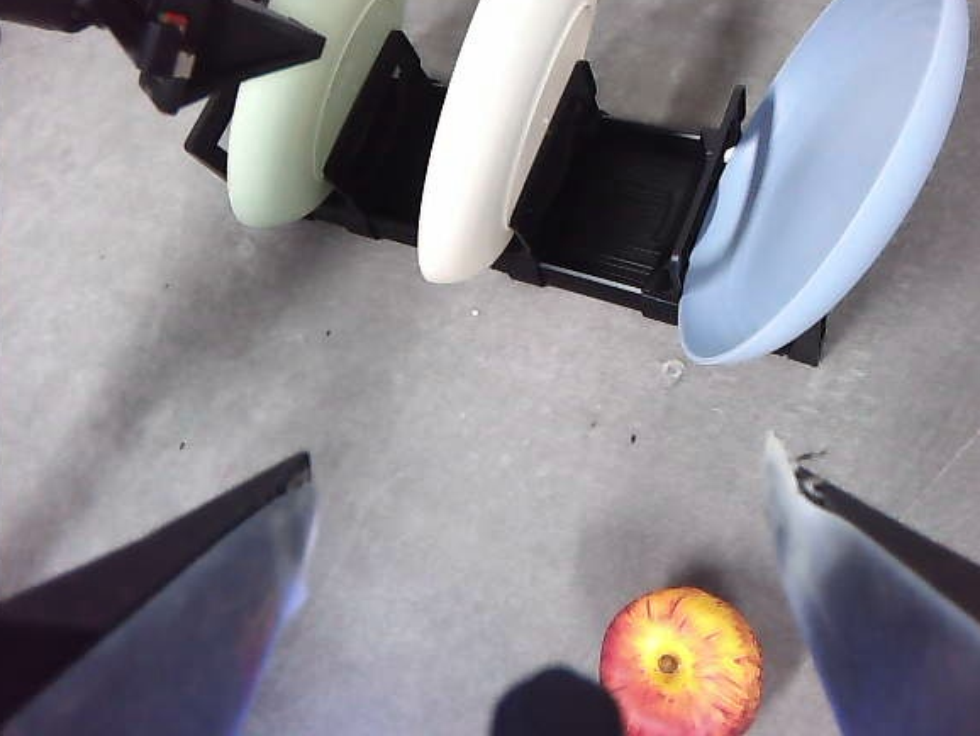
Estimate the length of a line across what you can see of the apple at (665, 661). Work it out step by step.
Physical size ≈ 6.9 cm
Endpoints: (601, 661), (762, 661)
Size in the image = 762 − 601 = 161 px
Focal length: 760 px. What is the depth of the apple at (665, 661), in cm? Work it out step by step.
Distance from the camera = focal length × physical size / size in the image = 760 × 6.9 / 161 = 32.6 cm
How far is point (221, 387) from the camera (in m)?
0.516
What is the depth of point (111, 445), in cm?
52.6
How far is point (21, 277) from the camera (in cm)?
60.9
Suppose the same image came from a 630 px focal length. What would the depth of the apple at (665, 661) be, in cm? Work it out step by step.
Distance from the camera = focal length × physical size / size in the image = 630 × 6.9 / 161 = 27.0 cm
